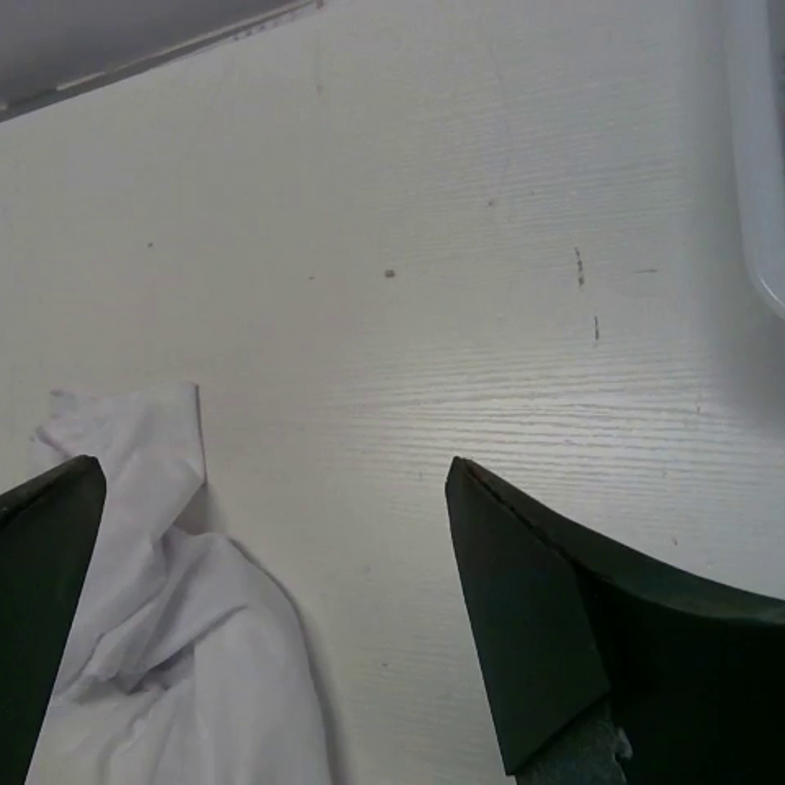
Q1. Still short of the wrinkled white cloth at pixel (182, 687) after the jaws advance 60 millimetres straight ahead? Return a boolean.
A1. False

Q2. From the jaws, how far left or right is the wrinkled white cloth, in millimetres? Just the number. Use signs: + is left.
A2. +64

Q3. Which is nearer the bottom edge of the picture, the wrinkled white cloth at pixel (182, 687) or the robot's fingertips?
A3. The wrinkled white cloth at pixel (182, 687)

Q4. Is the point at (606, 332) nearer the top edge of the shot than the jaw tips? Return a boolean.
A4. True

